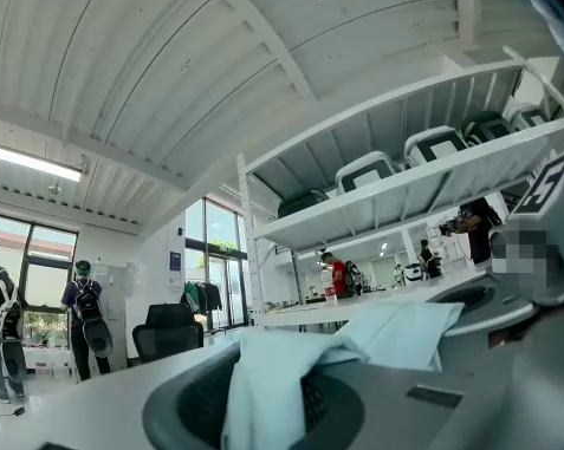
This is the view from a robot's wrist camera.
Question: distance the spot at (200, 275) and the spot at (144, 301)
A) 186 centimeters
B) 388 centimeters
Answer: A)

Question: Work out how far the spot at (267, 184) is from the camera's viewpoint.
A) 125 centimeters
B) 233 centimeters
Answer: A)

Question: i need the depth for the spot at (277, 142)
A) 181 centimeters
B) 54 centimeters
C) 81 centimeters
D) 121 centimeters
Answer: A)

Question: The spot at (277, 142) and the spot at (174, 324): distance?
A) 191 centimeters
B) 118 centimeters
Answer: A)

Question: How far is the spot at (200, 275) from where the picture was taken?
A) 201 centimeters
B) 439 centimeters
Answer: B)

